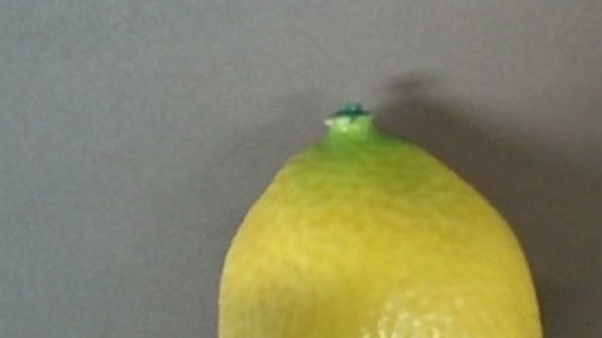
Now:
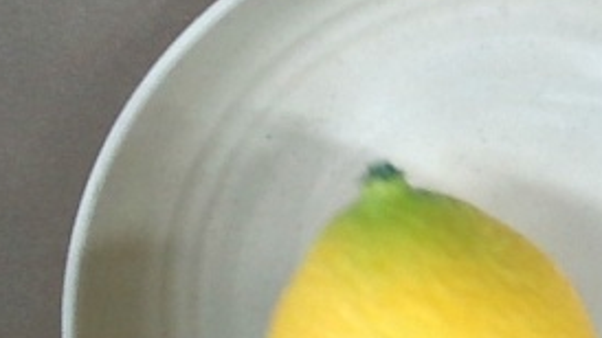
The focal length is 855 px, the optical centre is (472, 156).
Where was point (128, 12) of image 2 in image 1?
out of view
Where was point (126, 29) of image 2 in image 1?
out of view
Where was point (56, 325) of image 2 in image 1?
out of view
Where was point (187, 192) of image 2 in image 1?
out of view
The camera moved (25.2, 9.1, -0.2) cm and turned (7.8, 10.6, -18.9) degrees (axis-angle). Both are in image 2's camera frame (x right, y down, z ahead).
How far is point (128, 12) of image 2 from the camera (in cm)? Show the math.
Same point in image 1: out of view, so can't triangulate
Estimated depth ≈ 19.1 cm
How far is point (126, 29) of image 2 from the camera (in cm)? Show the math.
Same point in image 1: out of view, so can't triangulate
Estimated depth ≈ 19.2 cm
